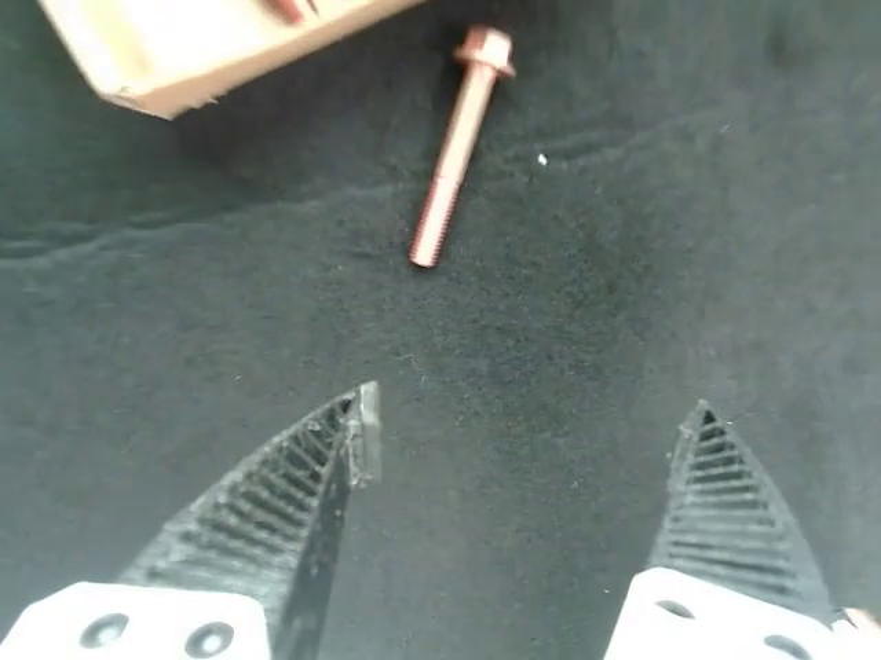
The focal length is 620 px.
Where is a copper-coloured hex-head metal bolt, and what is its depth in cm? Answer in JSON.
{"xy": [485, 51], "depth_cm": 18.4}
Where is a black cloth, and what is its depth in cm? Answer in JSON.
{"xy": [207, 274], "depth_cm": 19.6}
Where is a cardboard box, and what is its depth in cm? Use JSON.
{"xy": [160, 58], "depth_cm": 18.1}
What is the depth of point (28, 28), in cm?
17.9
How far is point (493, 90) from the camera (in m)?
0.19
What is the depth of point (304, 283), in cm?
19.8
